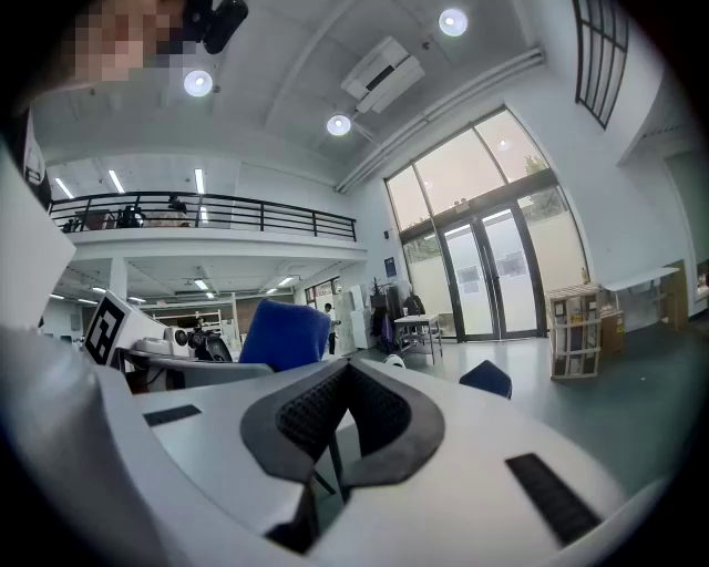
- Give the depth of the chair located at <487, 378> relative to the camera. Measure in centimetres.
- 62.7 cm
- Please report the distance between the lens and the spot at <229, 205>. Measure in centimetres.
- 276.9 cm
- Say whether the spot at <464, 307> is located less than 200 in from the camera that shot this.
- Yep
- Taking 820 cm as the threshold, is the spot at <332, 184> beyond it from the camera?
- Nope
